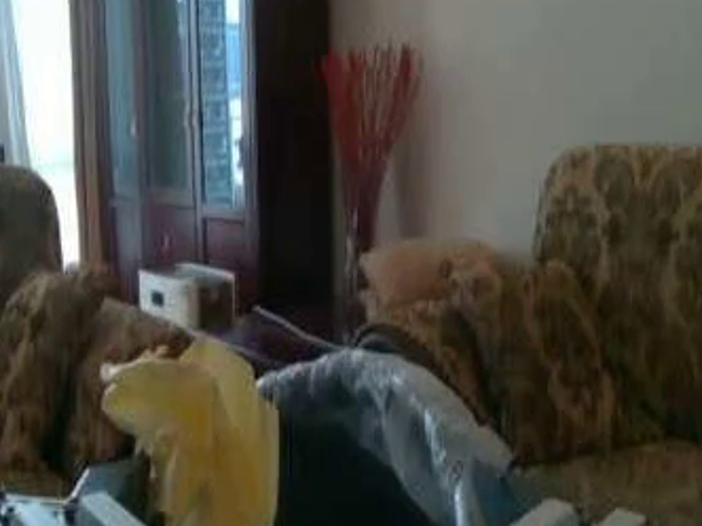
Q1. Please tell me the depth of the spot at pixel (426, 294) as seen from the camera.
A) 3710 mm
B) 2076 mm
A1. B

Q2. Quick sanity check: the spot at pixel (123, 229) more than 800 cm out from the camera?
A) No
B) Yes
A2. A

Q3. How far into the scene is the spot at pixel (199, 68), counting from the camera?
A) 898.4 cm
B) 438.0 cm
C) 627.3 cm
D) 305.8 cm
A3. D

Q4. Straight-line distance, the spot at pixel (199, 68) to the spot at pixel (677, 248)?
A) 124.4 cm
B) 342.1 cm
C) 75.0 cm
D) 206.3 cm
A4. D

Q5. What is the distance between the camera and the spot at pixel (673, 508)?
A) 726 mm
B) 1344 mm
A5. B

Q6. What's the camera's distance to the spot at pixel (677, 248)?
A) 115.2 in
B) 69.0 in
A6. B

